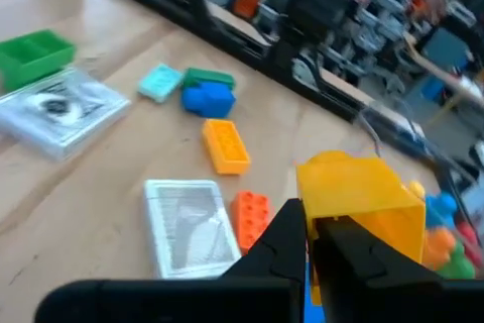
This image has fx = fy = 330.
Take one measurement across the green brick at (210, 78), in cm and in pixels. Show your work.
Actual size ≈ 6.5 cm
Edge pixels: (184, 78), (233, 79)
Size in pixels = √((233 - 184)² + (79 - 78)²) = 49 px
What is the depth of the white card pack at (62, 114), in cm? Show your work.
Actual size ≈ 9.6 cm
Edge pixels: (13, 135), (116, 92)
Size in pixels = √((116 - 13)² + (135 - 92)²) = 112 px
Distance = focal length · actual size / size in pixels = 330 · 9.6 / 112 = 28.3 cm
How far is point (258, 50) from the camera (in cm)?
57.5
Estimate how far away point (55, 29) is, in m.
0.377
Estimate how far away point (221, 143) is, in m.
0.348
